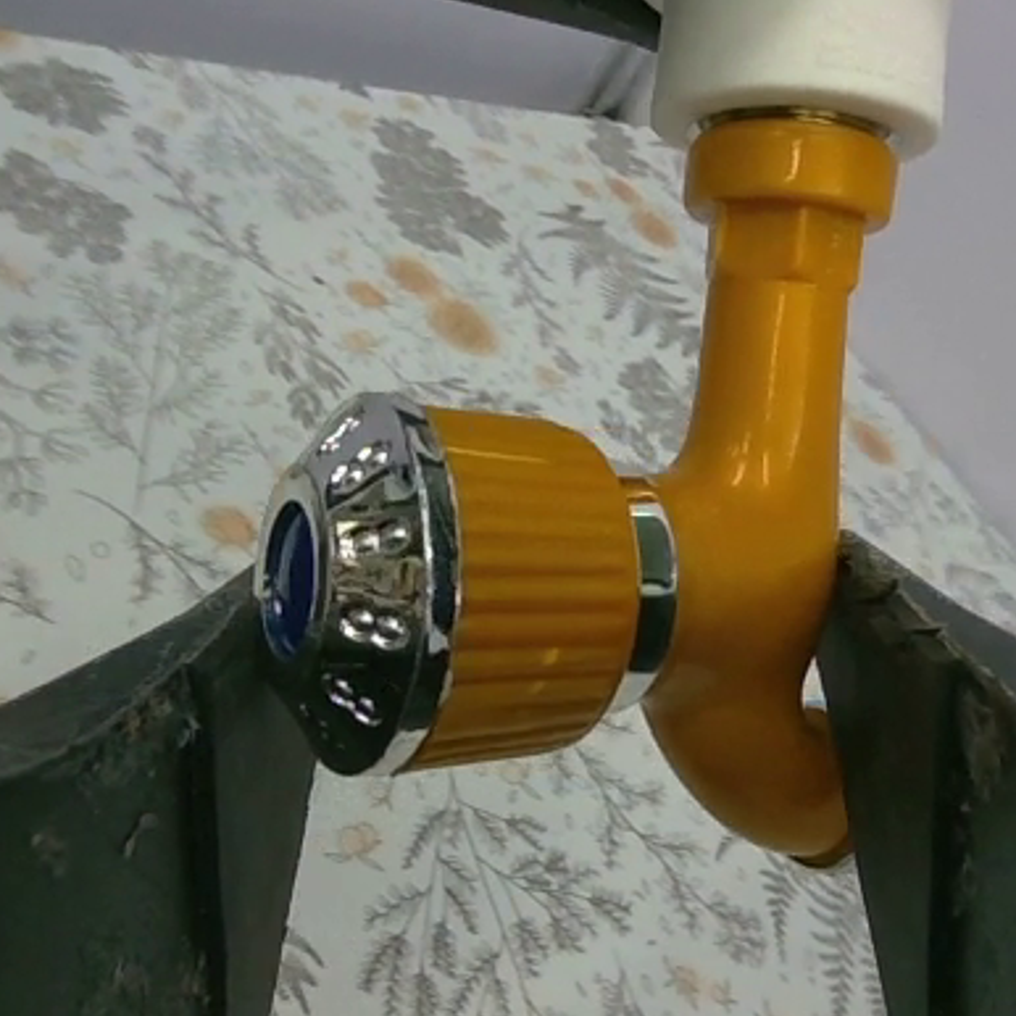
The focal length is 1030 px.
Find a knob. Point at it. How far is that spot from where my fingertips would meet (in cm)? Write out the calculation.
Where the fingertips would meet: pixel (575, 557), depth ≈ 14.9 cm
Knob: pixel (451, 577), depth ≈ 10.3 cm
Forward = object depth − fingertip depth = 10.3 − 14.9 = -4.6 cm
Right of the fingertips ≈ -1.2 cm
Down from the fingertips ≈ -0.3 cm
Total distance = √(forward² + right² + down²) = √((-4.6)² + (-1.2)² + (-0.3)²) = 4.8 cm
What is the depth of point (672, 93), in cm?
12.9
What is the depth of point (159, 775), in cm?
8.5
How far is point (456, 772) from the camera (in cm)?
37.5
